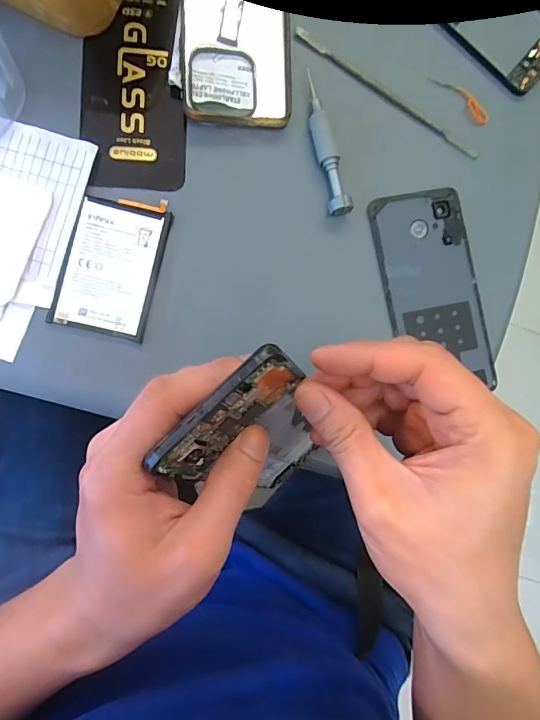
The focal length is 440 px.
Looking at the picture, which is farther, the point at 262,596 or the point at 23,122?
the point at 262,596

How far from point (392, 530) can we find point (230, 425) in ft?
0.259

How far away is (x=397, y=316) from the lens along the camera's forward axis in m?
0.335

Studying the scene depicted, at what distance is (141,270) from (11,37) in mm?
188

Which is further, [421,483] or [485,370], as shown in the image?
[485,370]

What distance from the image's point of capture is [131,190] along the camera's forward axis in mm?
314

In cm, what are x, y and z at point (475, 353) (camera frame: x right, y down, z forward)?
(15.8, -0.5, 34.1)

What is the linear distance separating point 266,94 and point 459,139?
0.510ft

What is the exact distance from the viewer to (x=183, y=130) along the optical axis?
0.326m

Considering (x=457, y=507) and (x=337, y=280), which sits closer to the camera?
(x=457, y=507)

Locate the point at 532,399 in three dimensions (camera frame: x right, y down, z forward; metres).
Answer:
(0.747, 0.113, 1.262)

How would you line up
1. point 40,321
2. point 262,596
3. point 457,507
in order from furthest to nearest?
point 262,596
point 40,321
point 457,507

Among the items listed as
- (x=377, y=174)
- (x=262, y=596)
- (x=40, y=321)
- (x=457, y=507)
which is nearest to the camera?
(x=457, y=507)

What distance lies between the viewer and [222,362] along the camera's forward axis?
185 mm

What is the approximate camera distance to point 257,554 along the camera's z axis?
0.410m

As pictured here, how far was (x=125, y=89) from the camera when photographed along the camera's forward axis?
32.2 cm

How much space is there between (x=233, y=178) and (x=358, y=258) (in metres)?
0.112

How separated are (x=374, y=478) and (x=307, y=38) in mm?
333

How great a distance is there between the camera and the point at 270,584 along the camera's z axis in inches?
15.69

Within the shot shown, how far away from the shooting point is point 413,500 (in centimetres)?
17.5

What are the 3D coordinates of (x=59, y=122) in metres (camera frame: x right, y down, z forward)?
(-0.149, -0.169, 0.315)

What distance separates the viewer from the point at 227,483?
193mm

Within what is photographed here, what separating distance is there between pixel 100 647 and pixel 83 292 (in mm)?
212
